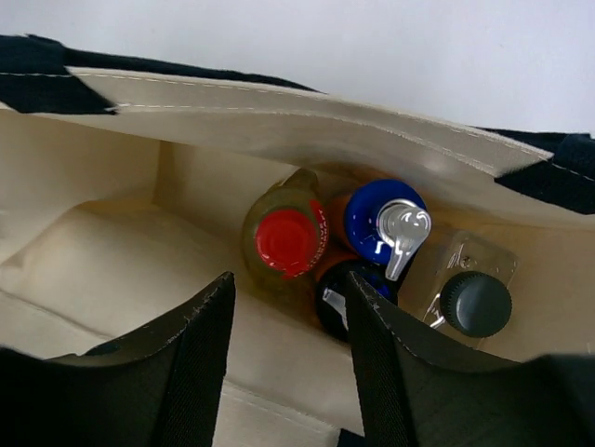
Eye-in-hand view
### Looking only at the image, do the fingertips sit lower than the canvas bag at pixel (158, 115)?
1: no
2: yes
2

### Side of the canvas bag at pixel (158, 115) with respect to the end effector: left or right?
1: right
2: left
2

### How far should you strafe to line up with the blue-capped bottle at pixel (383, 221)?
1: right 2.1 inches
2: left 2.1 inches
1

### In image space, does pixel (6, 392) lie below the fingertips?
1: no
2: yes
2

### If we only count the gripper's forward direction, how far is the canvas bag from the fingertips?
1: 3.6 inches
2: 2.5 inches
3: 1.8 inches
3

